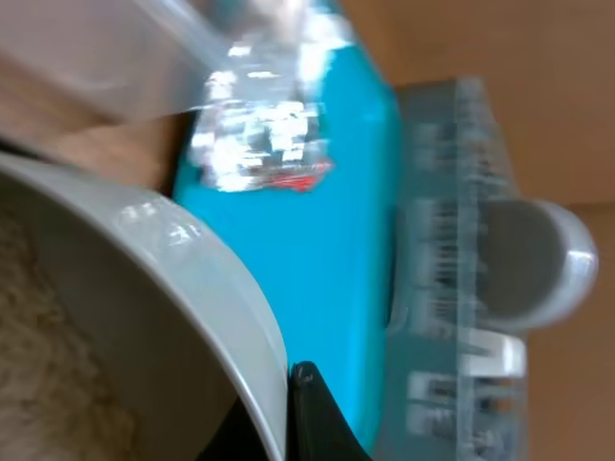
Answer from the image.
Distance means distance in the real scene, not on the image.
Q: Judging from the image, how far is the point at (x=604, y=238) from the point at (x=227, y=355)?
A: roughly 123.7 centimeters
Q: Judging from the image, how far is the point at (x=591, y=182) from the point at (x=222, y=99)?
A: roughly 97.6 centimeters
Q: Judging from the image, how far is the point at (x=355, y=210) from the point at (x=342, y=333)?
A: roughly 12.4 centimeters
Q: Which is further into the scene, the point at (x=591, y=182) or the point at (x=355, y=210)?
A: It would be the point at (x=591, y=182).
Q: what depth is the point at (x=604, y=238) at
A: 105.5 centimeters or so.
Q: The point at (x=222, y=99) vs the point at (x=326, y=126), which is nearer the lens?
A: The point at (x=222, y=99) is the nearer one.
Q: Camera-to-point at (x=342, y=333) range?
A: 39.6 centimeters from the camera.
